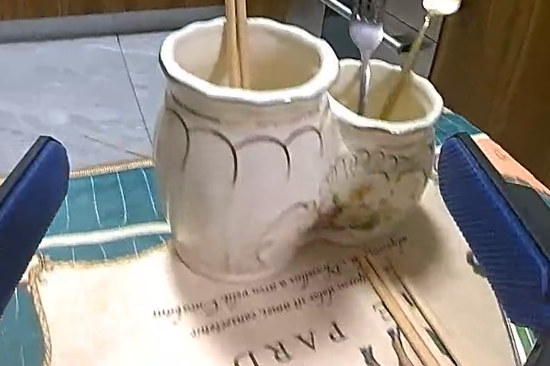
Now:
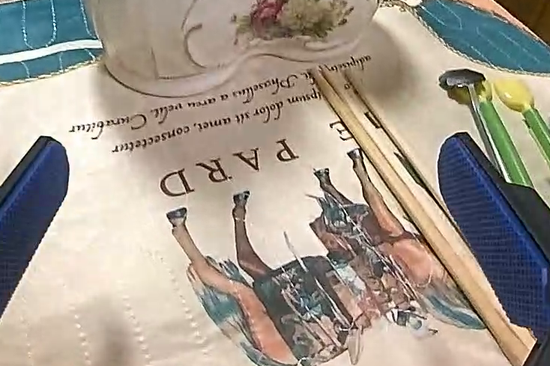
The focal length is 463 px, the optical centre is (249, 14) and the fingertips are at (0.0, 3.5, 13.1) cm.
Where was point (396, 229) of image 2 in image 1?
out of view
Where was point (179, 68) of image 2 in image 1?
[249, 267]
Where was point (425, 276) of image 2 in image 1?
out of view
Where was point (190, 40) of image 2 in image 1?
[262, 251]
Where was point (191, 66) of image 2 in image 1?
[259, 265]
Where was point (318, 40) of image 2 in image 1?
[365, 231]
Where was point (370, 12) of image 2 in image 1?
[411, 203]
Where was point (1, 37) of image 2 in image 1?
[75, 215]
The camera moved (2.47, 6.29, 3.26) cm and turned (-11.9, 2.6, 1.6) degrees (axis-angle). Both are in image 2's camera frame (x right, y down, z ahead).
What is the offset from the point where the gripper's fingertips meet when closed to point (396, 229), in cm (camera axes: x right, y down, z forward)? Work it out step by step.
In image 1: out of view, so can't triangulate
Depth ≈ 16.9 cm
Right of the camera ≈ 6.1 cm
Down from the camera ≈ 8.8 cm
Offset = (right, down, depth) - fingertips = (6.1, 8.8, 16.9) - (0.0, 3.5, 13.1) = (6.1, 5.3, 3.8) cm
Would closing now pinch that exact spot? no
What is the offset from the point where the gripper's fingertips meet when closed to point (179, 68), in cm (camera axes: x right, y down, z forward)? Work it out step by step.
In image 1: (249, 267)
Lens distortion: too large to triangulate
Depth ≈ 21.5 cm
Right of the camera = (x - centre x) · depth / focal length = (179 - 249) · 21.5 / 463 = -3.3 cm
Down from the camera = (y - centre y) · depth / focal length = (68 - 14) · 21.5 / 463 = 2.5 cm
Offset = (right, down, depth) - fingertips = (-3.3, 2.5, 21.5) - (0.0, 3.5, 13.1) = (-3.3, -1.0, 8.4) cm
Would closing now pinch that exact spot? no
